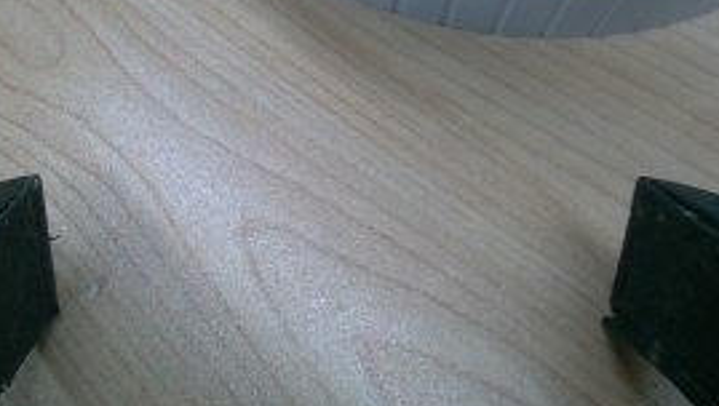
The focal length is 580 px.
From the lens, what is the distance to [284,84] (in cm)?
11.2

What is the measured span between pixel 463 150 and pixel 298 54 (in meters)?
0.038

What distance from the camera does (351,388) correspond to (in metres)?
0.092

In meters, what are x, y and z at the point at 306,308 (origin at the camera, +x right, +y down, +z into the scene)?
(-0.009, 0.017, 0.096)

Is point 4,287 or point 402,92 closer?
point 4,287

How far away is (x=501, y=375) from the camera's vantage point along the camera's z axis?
0.096 metres

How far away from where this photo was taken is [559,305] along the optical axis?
3.98 inches

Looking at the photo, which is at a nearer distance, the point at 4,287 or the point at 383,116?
the point at 4,287

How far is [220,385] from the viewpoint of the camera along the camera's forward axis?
8.9 centimetres

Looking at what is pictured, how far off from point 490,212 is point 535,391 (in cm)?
3.0

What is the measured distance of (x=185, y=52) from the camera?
0.370ft

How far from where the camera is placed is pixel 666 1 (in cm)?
12.0

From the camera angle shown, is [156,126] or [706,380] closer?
[706,380]

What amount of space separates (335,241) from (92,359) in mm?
43

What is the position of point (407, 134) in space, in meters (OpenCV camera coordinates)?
(0.009, -0.013, 0.111)

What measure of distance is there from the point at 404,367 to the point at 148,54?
0.076 metres

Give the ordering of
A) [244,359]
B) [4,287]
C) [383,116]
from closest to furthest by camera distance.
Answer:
1. [4,287]
2. [244,359]
3. [383,116]

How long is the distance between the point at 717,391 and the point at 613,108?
6.0 cm

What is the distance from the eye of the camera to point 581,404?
0.095 meters

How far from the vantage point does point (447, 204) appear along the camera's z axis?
0.347ft

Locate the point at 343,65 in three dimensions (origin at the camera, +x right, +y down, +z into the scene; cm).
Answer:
(-0.3, -2.8, 11.6)

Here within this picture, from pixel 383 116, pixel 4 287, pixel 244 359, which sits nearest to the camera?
pixel 4 287

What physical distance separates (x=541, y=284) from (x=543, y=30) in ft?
0.172
